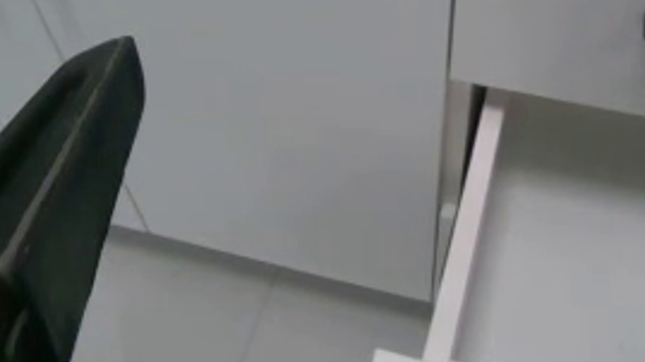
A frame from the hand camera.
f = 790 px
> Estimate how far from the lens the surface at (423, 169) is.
Roughly 77.0 cm.
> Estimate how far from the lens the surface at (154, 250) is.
Roughly 118.4 cm.
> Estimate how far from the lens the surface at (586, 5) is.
Roughly 54.0 cm.
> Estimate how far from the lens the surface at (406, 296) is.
Roughly 102.2 cm.
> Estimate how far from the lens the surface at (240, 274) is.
Roughly 115.8 cm.
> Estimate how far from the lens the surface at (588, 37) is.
Roughly 56.4 cm.
